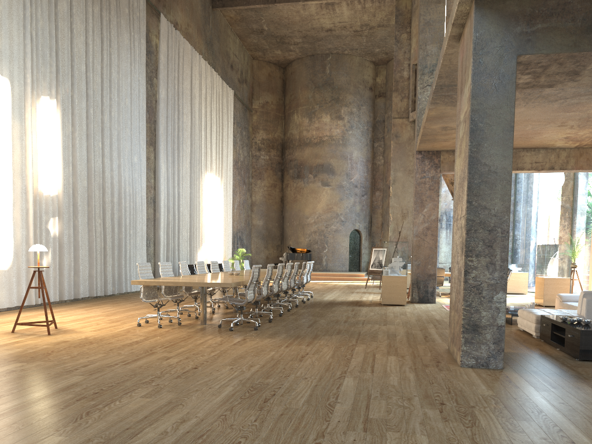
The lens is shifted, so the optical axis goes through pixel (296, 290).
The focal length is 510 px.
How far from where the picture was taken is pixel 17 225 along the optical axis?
1000 centimetres

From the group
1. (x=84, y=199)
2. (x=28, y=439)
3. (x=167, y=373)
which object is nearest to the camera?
(x=28, y=439)

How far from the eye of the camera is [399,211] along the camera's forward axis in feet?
64.8

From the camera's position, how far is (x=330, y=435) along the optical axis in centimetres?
335

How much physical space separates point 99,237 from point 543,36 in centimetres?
1080

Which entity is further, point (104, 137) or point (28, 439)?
point (104, 137)

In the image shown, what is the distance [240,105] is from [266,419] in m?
23.9

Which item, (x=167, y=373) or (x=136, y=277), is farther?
(x=136, y=277)

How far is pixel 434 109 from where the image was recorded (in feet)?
30.2

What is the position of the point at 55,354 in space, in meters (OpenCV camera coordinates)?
(-2.78, 0.73, 5.88)

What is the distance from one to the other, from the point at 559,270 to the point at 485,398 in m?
59.1

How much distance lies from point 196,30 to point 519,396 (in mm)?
19251

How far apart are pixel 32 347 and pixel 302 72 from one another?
79.2 feet

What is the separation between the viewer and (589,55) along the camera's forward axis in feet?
17.0

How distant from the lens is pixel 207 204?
20.3m

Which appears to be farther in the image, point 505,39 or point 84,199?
point 84,199

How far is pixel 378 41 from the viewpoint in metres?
24.6

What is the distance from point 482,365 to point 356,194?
73.4ft

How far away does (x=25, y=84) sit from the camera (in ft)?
33.3

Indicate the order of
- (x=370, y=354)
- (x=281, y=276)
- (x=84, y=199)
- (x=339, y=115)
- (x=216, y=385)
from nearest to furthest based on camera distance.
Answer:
(x=216, y=385), (x=370, y=354), (x=281, y=276), (x=84, y=199), (x=339, y=115)

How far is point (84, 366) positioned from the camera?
17.2 ft

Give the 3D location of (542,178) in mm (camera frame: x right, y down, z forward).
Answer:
(19407, -8798, 39989)

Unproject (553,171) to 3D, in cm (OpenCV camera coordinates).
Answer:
(632, -292, 1248)
